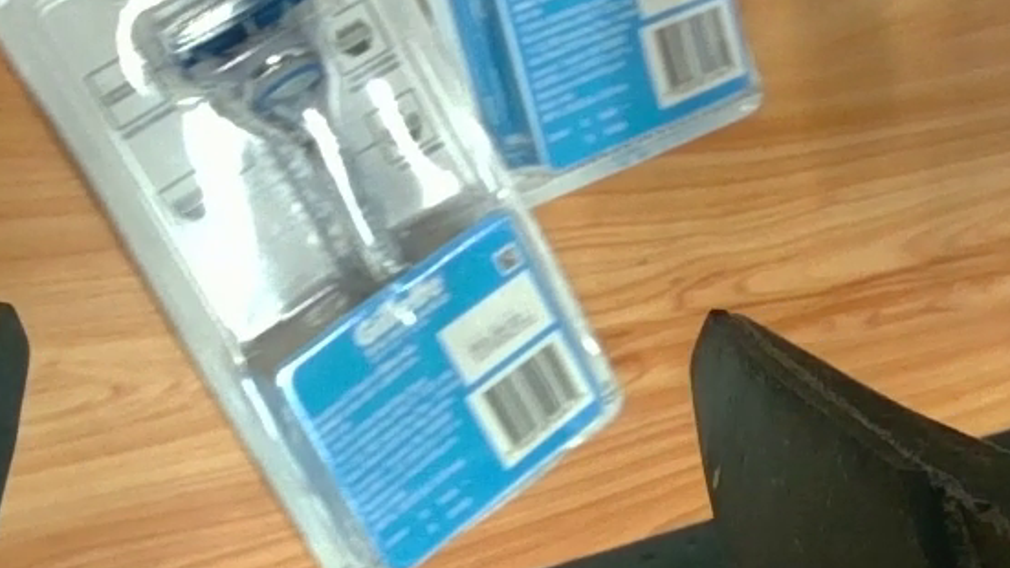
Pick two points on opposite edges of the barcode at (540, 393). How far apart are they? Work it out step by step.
Actual size ≈ 3.2 cm
Edge pixels: (487, 435), (575, 368)
Size in the image = √((575 − 487)² + (435 − 368)²) = 111 px
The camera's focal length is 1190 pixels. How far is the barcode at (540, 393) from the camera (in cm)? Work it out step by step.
Depth = focal length × actual size ÷ size in the image = 1190 × 3.2 ÷ 111 = 34.3 cm
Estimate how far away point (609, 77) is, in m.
0.341
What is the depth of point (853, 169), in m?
0.405
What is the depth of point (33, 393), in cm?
30.0
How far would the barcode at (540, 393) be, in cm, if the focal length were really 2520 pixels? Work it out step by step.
Depth = focal length × actual size ÷ size in the image = 2520 × 3.2 ÷ 111 = 72.6 cm
